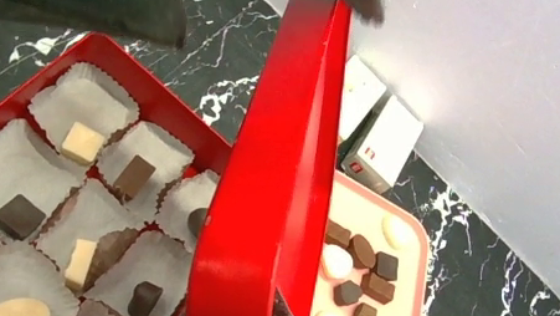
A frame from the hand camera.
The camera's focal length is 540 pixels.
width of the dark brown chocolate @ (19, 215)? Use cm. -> roughly 2.9 cm
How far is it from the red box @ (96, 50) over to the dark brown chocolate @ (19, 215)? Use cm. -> roughly 15.4 cm
